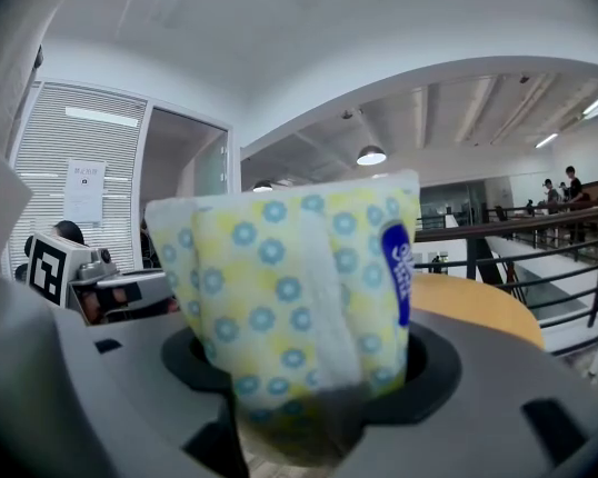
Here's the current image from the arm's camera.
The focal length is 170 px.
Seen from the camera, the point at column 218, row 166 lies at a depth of 66.7 in.
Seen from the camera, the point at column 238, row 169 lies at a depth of 68.4 in.
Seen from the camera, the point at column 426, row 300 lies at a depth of 21.6 in.
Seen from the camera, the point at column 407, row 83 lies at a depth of 30.9 in.
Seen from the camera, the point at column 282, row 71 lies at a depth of 54.2 in.
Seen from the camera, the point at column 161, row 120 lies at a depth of 42.8 in.
